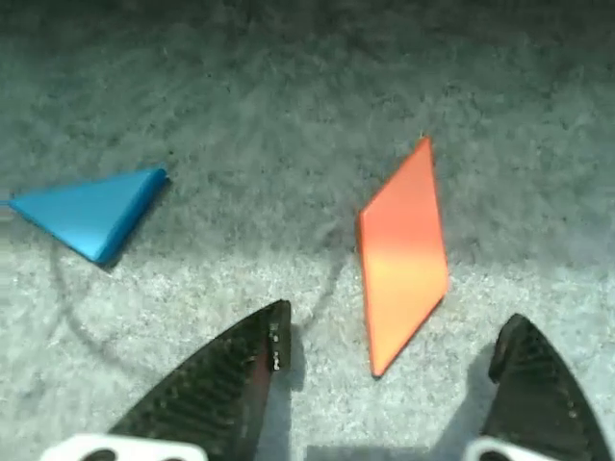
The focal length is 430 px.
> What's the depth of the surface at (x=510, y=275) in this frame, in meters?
Its depth is about 0.142 meters.
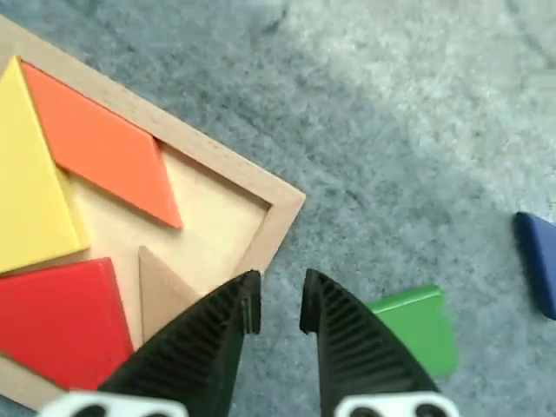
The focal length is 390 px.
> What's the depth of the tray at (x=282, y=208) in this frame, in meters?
Its depth is about 0.148 meters.
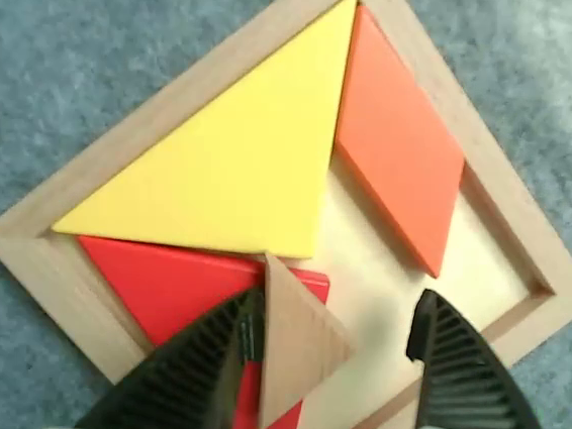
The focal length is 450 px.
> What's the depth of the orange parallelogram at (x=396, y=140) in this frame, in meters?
Its depth is about 0.121 meters.
